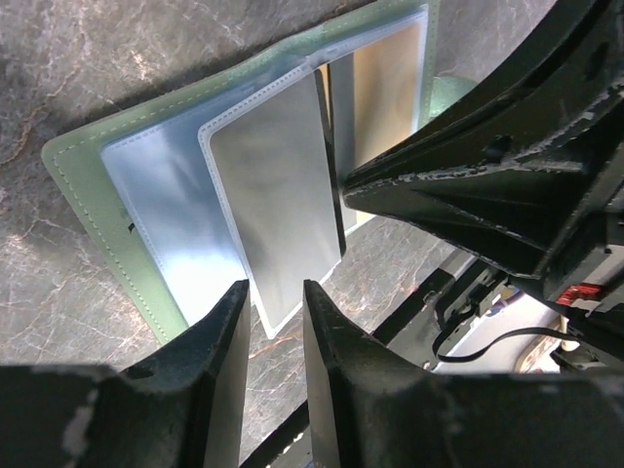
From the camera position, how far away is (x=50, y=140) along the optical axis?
0.11 m

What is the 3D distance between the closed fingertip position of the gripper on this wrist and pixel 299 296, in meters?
0.07

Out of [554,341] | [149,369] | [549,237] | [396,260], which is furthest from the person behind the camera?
[554,341]

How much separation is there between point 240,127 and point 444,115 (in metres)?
0.07

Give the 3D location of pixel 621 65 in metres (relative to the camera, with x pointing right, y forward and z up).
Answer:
(0.056, 0.081, 0.031)

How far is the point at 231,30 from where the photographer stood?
13.1cm

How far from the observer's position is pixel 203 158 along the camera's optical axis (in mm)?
143

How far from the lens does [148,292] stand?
0.16 meters

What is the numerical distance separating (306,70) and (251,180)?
0.147ft

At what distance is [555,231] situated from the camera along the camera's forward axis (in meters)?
0.14

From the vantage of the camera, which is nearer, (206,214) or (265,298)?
(206,214)

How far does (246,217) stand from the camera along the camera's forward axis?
164 millimetres

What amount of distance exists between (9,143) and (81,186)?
2.2cm

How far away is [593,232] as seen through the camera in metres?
0.12

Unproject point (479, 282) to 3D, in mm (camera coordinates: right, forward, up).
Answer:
(138, 360, -40)

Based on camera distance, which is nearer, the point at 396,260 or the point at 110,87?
the point at 110,87

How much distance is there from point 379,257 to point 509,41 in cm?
13.5

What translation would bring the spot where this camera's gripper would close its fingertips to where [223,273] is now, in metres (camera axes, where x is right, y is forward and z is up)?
(-0.024, 0.026, 0.003)

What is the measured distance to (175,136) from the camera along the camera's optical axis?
0.13m

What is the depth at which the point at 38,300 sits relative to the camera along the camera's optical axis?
0.436 feet

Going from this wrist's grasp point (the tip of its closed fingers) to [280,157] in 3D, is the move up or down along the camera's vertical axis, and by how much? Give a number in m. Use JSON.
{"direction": "up", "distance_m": 0.048}

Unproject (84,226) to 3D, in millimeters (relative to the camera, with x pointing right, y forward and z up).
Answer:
(-73, 130, 2)

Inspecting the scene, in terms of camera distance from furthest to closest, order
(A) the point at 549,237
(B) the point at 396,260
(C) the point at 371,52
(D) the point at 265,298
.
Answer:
(B) the point at 396,260
(D) the point at 265,298
(C) the point at 371,52
(A) the point at 549,237

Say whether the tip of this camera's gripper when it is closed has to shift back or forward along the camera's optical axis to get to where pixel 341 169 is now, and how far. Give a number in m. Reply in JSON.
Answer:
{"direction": "forward", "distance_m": 0.037}

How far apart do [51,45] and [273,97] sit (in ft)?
0.23

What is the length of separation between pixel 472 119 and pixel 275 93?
2.59 inches

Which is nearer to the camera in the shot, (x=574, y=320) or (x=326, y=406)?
(x=326, y=406)
